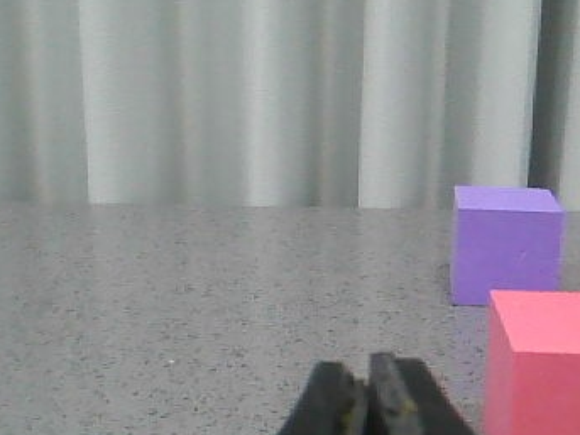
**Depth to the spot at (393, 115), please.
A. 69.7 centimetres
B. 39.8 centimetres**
A.

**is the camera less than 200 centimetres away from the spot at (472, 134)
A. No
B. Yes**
B.

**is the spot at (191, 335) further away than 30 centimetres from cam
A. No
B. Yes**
B.

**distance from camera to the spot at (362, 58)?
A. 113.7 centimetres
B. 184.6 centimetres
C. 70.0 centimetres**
C.

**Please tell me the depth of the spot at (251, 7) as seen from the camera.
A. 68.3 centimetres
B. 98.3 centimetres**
A.

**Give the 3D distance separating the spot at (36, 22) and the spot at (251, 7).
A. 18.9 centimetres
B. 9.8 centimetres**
A.

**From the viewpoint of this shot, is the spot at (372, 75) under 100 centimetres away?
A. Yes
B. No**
A.

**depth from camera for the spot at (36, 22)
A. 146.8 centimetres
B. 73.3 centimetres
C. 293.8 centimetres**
B.

